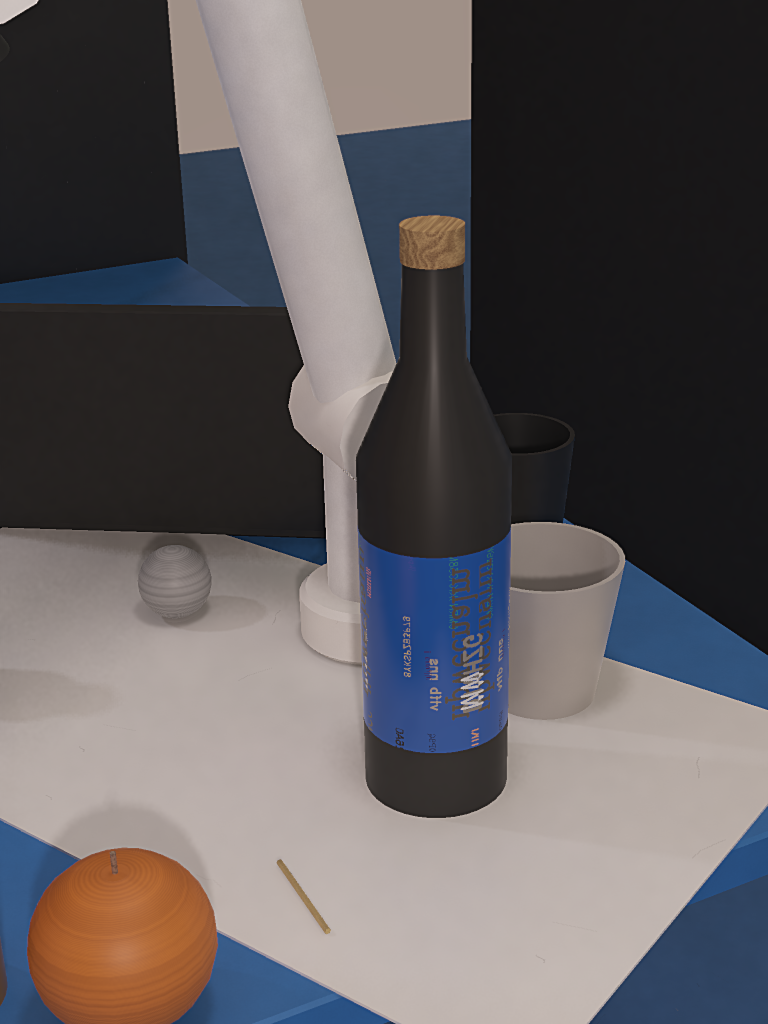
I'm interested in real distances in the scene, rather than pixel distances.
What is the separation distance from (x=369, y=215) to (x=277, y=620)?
3786 mm

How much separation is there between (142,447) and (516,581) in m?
0.29

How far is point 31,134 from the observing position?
164.3 cm

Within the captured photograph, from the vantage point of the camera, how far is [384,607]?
0.74 m

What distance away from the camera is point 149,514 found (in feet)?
3.56

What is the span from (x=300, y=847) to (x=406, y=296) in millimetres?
281

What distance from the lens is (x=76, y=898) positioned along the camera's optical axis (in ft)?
2.05

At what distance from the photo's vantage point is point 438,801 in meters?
0.78

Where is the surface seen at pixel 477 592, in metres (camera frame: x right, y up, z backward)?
(0.045, -0.039, -0.732)

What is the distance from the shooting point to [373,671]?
0.76m

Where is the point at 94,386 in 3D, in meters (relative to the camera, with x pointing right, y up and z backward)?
(-0.190, 0.082, -0.995)

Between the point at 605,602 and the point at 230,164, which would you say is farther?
the point at 230,164

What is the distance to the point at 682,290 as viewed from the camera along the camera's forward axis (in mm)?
2058

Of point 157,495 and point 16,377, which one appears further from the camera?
point 157,495

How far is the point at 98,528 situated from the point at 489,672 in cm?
43.6

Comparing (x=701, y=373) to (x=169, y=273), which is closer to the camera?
(x=169, y=273)

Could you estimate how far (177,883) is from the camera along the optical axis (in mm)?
637
